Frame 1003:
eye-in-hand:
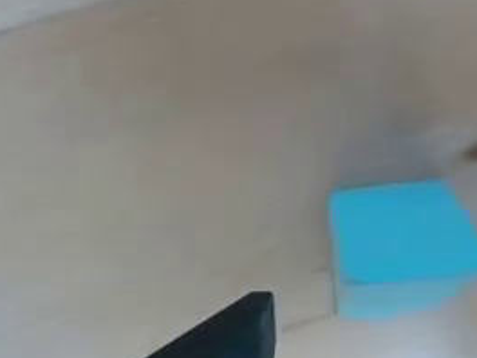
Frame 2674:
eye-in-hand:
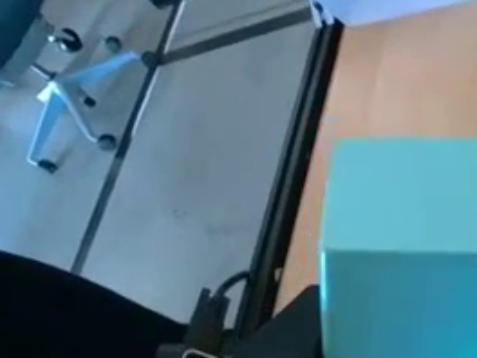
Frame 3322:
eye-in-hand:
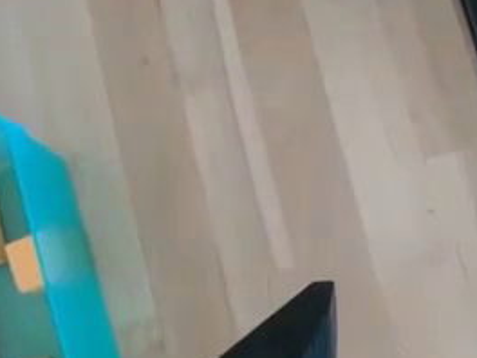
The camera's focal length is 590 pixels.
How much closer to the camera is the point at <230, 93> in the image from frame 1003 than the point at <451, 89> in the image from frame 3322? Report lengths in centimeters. 23
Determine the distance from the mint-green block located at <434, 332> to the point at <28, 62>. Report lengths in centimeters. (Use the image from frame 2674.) 256
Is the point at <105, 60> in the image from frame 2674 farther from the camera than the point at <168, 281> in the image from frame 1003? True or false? True.
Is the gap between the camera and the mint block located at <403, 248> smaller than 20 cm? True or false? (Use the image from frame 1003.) True.
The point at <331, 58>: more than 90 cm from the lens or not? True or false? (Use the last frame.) False.
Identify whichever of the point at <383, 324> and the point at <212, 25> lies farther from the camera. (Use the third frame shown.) point at <212, 25>
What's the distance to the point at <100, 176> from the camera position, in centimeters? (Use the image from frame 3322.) 41
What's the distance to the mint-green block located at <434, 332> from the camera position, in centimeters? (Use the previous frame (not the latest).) 7
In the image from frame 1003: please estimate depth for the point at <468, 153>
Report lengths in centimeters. 13
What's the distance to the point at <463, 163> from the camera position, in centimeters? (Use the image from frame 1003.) 14
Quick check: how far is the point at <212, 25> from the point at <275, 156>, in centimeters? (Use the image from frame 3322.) 10
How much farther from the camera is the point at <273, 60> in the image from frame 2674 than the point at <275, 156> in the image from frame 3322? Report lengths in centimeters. 160
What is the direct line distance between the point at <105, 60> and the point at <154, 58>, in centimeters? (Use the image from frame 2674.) 30
